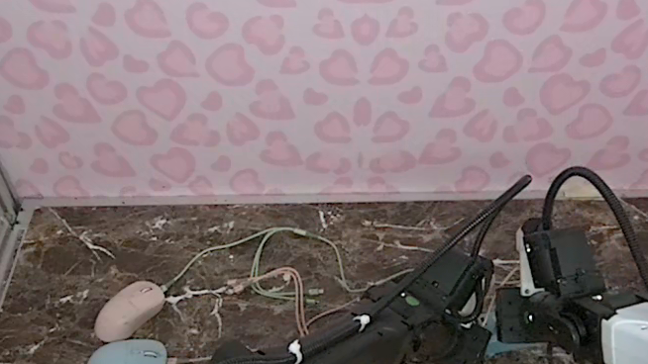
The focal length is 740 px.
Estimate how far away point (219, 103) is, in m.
1.13
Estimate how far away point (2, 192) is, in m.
1.24
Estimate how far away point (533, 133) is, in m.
1.18
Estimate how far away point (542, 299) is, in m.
0.84
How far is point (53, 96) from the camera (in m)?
1.12
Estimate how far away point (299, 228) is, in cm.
119.6
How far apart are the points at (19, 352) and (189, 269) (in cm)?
27.1
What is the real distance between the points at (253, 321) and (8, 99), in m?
0.50
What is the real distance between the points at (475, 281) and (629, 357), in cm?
21.5
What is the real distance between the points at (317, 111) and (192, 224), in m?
0.28
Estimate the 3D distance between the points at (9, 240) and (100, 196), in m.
0.17
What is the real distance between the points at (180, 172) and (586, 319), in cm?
75.8
